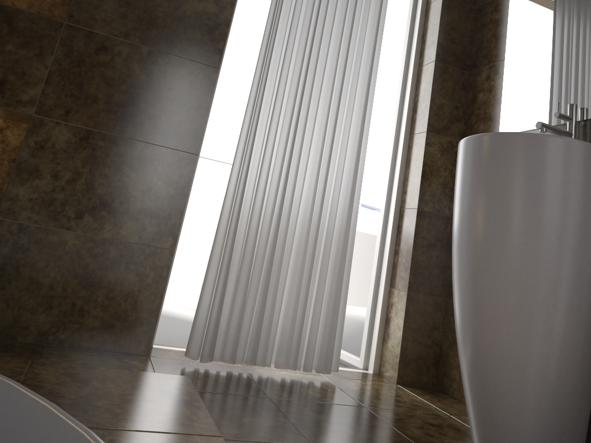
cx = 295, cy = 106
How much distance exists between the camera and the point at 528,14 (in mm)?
2172

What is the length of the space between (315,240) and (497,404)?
81 centimetres

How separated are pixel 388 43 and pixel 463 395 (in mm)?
1705

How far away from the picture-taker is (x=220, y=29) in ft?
6.69

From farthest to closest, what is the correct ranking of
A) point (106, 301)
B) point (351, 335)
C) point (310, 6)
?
1. point (351, 335)
2. point (310, 6)
3. point (106, 301)

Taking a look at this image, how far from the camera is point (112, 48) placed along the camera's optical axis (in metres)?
1.87

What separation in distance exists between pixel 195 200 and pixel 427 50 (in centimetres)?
259

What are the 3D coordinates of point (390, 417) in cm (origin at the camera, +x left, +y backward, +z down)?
(-30, -155, 97)

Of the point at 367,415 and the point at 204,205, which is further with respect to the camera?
the point at 204,205

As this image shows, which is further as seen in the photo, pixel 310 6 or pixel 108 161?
pixel 310 6

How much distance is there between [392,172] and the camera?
7.98 ft

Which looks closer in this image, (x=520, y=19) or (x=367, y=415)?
(x=367, y=415)

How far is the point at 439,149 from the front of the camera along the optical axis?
2.32m

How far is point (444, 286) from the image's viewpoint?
2189 millimetres

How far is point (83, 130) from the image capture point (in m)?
1.78

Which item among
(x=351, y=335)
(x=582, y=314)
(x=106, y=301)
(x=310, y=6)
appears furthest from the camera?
(x=351, y=335)

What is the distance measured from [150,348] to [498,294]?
124 centimetres

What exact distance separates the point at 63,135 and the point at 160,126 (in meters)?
0.33

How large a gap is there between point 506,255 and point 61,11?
191 centimetres

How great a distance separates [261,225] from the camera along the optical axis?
1.90m

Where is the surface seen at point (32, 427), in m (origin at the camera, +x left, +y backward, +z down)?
(0.30, -0.58, 0.37)

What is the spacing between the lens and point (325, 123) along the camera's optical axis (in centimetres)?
207

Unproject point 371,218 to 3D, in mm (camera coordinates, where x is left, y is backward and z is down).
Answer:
(-377, -2460, 550)
